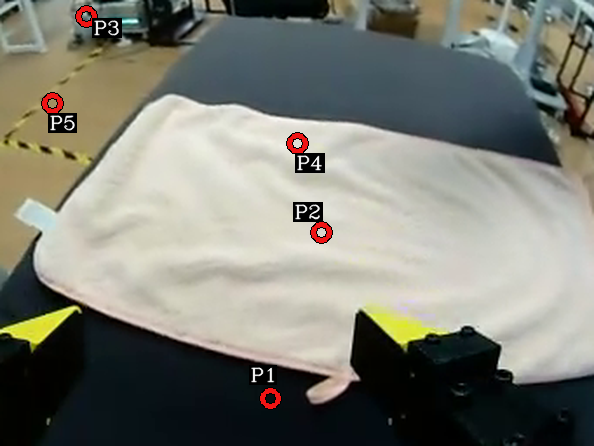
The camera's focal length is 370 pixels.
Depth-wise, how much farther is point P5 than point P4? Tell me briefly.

Around 112.5 cm, I think.

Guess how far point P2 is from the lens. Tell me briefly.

About 37.6 cm.

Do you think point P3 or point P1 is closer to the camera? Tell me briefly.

Point P1 sits closer.

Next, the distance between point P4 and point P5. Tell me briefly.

That's roughly 178.6 cm.

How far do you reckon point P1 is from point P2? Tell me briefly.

About 16.9 cm.

